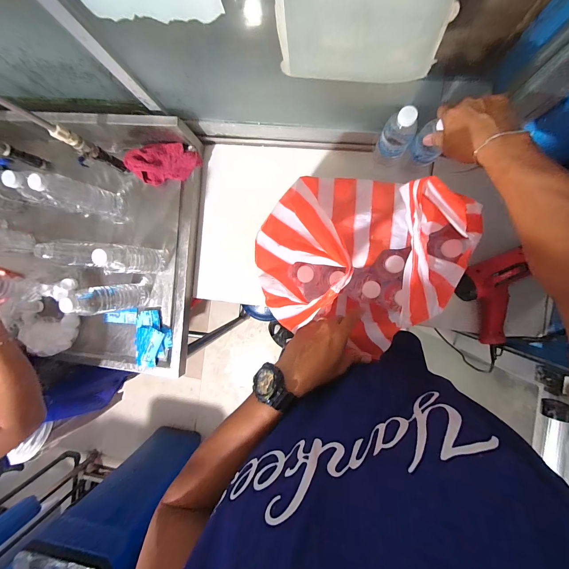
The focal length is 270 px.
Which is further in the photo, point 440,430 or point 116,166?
point 116,166

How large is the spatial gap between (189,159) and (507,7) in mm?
753

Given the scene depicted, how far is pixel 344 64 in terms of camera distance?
44.0cm

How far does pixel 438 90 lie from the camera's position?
64.5 centimetres

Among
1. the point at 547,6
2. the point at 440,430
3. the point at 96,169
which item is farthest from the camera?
the point at 96,169

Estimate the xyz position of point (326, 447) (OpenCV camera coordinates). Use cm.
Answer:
(4.6, 17.6, 29.5)

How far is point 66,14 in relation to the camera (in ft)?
1.279

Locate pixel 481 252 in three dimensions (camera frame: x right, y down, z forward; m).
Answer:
(0.512, -0.084, 0.709)

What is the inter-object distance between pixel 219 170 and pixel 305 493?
2.398 feet

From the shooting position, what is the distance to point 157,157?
65.6 centimetres

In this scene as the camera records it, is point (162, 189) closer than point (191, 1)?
No

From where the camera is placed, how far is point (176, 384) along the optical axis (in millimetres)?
1559

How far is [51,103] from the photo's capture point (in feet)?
2.334

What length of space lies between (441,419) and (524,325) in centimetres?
48.7

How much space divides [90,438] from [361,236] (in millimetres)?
1882

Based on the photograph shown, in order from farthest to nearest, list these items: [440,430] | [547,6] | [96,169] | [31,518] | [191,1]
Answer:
[31,518] → [96,169] → [547,6] → [191,1] → [440,430]

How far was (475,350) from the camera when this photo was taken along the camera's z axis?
0.855m

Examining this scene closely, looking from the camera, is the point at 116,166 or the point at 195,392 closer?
the point at 116,166

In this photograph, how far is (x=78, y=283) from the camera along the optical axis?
73.7 centimetres

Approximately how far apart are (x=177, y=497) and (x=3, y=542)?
1.481 m

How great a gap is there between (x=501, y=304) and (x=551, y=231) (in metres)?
0.370

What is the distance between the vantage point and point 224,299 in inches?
31.85

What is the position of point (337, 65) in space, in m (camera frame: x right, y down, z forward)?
(0.087, -0.357, 0.443)
